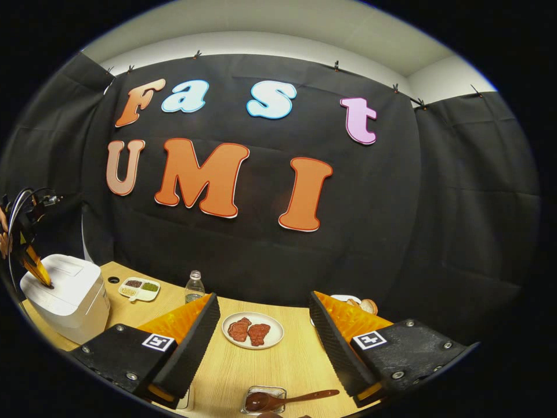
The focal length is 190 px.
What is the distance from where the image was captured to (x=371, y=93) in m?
0.67

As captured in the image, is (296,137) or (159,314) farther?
(296,137)

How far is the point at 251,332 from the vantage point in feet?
1.48

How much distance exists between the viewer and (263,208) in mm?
685

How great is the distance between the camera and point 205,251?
0.69 metres

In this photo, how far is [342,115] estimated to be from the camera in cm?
67.0

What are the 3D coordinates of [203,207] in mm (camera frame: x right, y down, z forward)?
(-287, -7, 670)

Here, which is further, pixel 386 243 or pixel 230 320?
pixel 386 243

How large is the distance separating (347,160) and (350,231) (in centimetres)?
32.4

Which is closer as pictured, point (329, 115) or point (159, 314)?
point (159, 314)

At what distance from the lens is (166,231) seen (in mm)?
667

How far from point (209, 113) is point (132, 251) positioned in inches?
31.26

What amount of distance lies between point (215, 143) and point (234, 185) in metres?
0.20

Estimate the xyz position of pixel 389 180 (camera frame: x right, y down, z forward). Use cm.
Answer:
(48.8, -14.1, 70.6)

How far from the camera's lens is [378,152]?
0.69 metres

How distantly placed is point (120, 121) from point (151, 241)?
70.9 cm

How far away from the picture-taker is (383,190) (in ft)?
2.32

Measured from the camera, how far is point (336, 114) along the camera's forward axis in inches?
26.30

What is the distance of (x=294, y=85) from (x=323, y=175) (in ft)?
1.57

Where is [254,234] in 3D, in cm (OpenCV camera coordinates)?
(-9.0, 10.9, 69.3)

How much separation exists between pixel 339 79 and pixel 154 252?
4.149 ft
